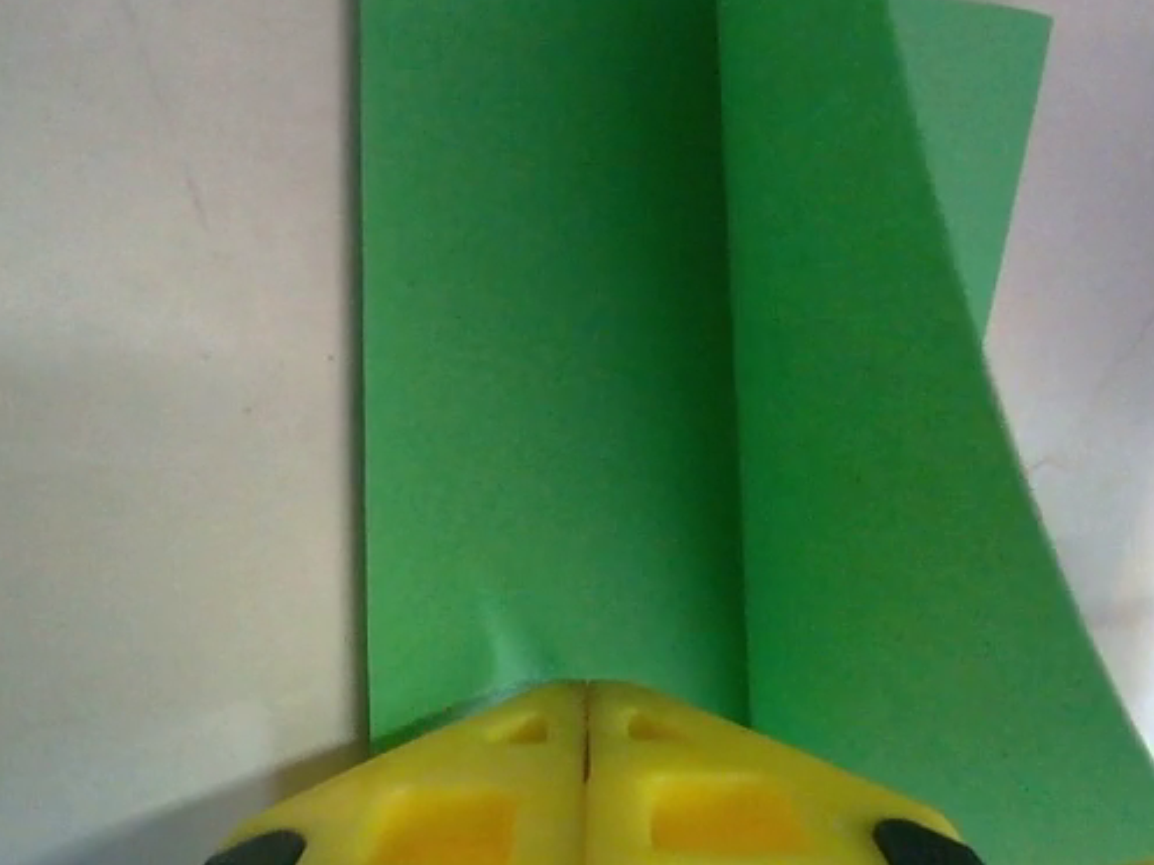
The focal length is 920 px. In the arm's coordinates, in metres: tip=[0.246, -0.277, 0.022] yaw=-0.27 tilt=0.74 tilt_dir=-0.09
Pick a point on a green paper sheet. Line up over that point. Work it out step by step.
Green paper sheet: at (559, 459)
Where the gripper would land: (548, 700)
Error right in the picture ≈ 0.001 m
Error up in the picture ≈ 0.028 m
Picture right, in the arm's axes = (cos(yaw), sin(yaw)) = (cos(-0.27), sin(-0.27)) = (0.964, -0.267)
Picture up, in the arm's axes = (-sin(yaw), cos(yaw)) = (0.267, 0.964)
Move = error right × picture right + error up × picture up = 0.001 × (0.964, -0.267) + 0.028 × (0.267, 0.964) = (0.008, 0.027) m
New position = tip + move = (0.246, -0.277) + (0.008, 0.027) = (0.254, -0.250) m
Distance to move = √(0.008² + 0.027²) = 0.028 m
Lined up before moving (within 0.02 m)? 0.028 ≥ 0.02, so no
